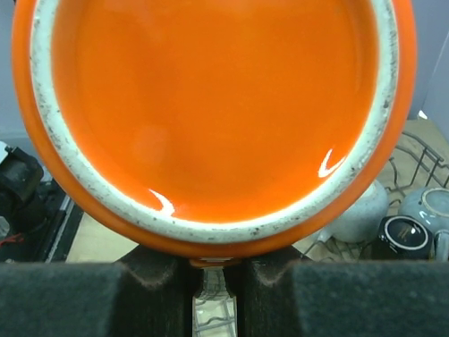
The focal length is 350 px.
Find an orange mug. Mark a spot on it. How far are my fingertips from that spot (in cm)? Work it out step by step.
Where the fingertips would meet: pixel (215, 197), depth ≈ 15.0 cm
Orange mug: pixel (215, 90), depth ≈ 8.0 cm
Ahead = object depth − fingertip depth = 8.0 − 15.0 = -7.0 cm
Right of the fingertips ≈ 0.1 cm
Down from the fingertips ≈ -3.2 cm
Distance = √(ahead² + right² + down²) = √((-7.0)² + 0.1² + (-3.2)²) = 7.7 cm
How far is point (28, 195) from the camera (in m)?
0.54
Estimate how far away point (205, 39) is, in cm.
7.8
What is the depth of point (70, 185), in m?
0.08
